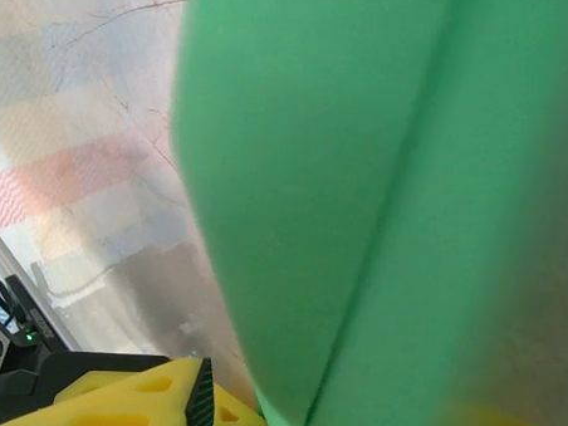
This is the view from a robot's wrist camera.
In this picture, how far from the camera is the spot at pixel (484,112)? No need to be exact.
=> approximately 61 mm
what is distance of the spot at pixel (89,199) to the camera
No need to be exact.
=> approximately 198 mm
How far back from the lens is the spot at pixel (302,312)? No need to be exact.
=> approximately 109 mm
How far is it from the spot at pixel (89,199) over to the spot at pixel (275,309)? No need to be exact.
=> approximately 115 mm
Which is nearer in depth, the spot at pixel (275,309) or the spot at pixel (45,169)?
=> the spot at pixel (275,309)
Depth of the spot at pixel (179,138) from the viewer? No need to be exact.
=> approximately 121 mm
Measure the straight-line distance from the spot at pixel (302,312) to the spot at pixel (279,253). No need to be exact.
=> approximately 14 mm
